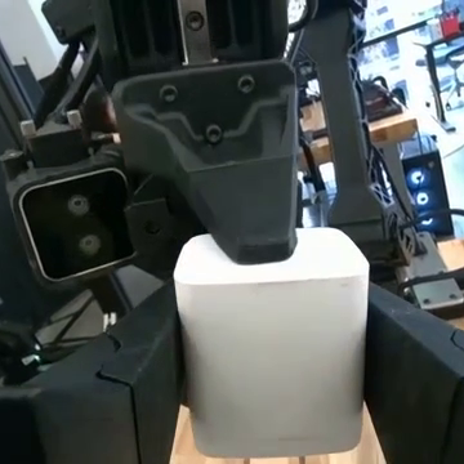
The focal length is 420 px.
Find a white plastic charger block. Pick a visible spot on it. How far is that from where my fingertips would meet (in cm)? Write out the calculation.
Where the fingertips would meet: at (275, 299), depth ≈ 10.9 cm
White plastic charger block: at (272, 316), depth ≈ 7.9 cm
Ahead = object depth − fingertip depth = 7.9 − 10.9 = -3.0 cm
Right of the fingertips ≈ -0.3 cm
Down from the fingertips ≈ -0.2 cm
Distance = √(ahead² + right² + down²) = √((-3.0)² + (-0.3)² + (-0.2)²) = 3.0 cm
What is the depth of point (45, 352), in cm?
72.3
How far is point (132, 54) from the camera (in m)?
0.135
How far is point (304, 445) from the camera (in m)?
0.089
